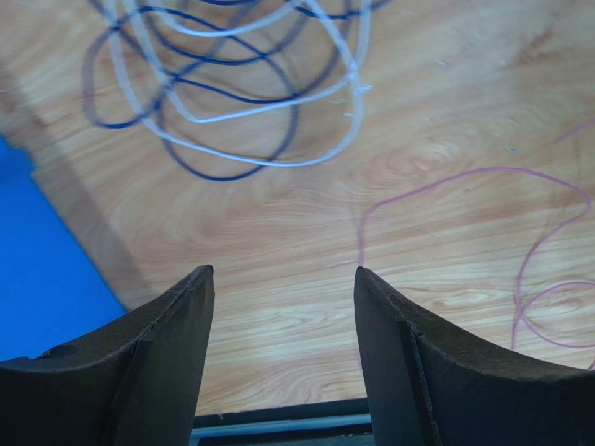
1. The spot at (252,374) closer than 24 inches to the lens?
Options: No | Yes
Yes
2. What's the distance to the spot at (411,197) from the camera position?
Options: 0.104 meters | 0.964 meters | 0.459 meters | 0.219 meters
0.219 meters
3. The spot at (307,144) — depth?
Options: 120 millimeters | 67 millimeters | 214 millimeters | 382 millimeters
214 millimeters
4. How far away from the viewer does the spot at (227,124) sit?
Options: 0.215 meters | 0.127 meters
0.215 meters
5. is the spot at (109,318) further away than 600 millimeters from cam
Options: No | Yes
No
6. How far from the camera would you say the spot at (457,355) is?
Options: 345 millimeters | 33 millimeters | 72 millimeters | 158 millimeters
72 millimeters
